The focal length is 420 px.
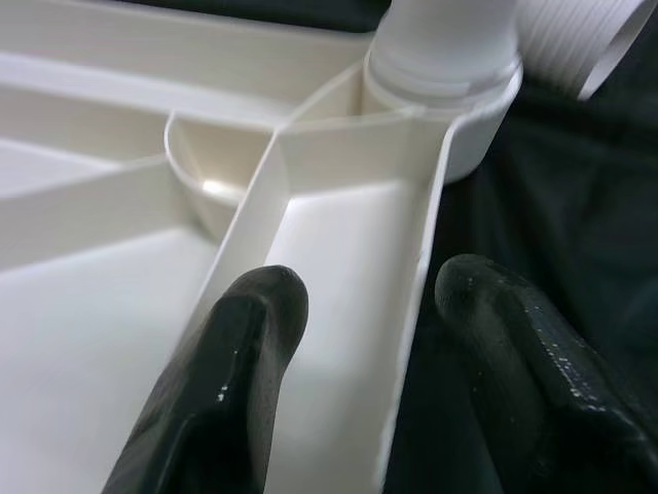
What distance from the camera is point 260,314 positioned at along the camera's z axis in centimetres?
6.9

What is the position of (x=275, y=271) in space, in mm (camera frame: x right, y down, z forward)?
(-14, 6, 91)

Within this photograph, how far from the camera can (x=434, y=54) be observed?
0.158 m

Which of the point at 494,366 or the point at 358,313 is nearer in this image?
the point at 494,366

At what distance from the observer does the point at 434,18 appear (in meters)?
0.152

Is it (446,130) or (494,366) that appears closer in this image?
(494,366)

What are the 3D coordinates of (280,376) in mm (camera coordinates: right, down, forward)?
(-12, 26, 84)

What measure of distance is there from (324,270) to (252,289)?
0.291 feet

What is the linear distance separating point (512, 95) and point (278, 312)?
5.60 inches

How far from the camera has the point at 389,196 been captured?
0.598 feet

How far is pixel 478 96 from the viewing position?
163mm

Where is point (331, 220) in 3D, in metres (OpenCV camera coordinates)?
(-0.003, -0.011, 0.179)

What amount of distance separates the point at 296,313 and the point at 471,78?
12.2 cm

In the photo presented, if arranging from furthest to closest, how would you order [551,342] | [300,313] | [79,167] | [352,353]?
[79,167] > [352,353] > [300,313] > [551,342]

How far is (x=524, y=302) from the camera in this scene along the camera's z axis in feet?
0.227

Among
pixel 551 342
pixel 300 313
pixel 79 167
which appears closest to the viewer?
pixel 551 342

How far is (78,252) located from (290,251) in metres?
0.092

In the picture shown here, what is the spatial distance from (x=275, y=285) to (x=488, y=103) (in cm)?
12.7

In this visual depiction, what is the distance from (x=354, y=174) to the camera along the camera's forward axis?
18.0 cm

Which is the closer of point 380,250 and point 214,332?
point 214,332

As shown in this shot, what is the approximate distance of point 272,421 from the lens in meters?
0.076

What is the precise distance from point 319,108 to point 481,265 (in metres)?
0.125

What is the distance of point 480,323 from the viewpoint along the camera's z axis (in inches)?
3.05
